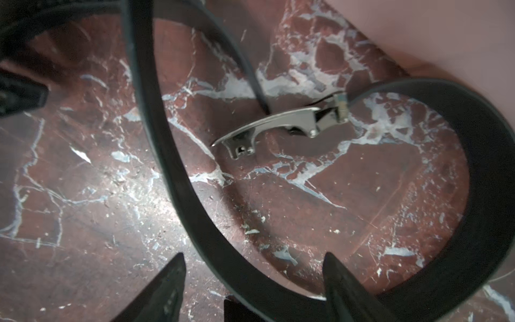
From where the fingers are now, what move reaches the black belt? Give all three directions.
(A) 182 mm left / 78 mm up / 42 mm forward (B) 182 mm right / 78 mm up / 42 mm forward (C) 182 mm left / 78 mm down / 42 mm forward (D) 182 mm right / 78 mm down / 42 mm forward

(D)

